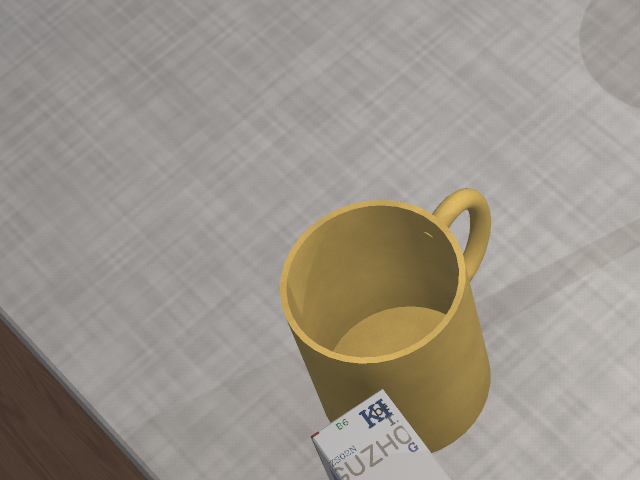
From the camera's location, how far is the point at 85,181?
3.439 feet

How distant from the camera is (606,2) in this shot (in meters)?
1.045

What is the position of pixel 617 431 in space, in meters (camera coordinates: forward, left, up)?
(0.916, -0.139, -0.090)

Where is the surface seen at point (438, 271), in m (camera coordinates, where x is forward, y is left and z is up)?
(0.922, -0.056, -0.015)

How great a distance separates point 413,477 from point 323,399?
104 mm

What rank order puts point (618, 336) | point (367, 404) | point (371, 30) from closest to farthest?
point (367, 404) → point (618, 336) → point (371, 30)

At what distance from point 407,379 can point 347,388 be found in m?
0.029

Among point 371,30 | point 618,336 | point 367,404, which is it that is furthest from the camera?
point 371,30

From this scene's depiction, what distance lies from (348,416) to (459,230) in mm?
178

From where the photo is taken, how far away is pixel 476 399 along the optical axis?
36.27 inches

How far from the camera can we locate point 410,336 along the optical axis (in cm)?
95.8

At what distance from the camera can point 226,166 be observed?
1.036 meters

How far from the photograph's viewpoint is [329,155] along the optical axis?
102.8 centimetres

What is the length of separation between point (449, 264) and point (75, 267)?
222 millimetres

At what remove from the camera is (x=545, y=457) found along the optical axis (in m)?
0.916

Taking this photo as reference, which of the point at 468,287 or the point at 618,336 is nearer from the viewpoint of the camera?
the point at 468,287

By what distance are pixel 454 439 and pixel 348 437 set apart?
0.345ft

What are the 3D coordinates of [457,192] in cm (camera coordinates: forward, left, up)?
(90.2, -6.3, 2.2)

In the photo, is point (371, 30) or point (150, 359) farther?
point (371, 30)

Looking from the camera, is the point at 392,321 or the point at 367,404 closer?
the point at 367,404

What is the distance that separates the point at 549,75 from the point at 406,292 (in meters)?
0.155

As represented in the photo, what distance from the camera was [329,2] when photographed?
108.1 cm

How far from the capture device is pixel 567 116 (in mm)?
1012
